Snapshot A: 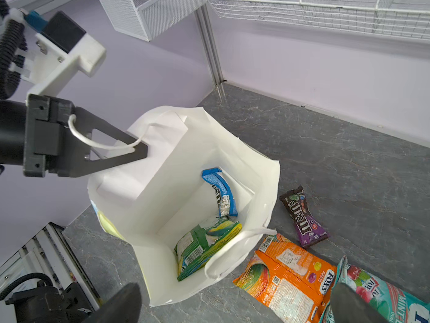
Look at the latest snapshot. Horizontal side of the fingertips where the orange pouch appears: right
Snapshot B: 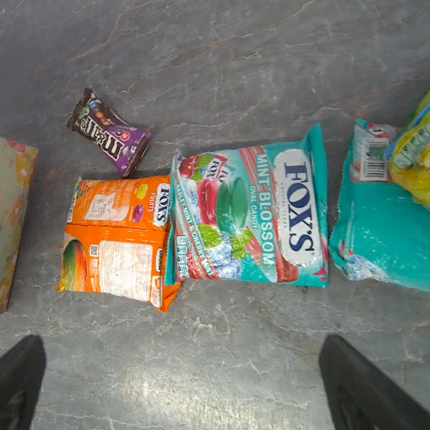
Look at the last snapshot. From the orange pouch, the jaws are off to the right as seen in the photo.
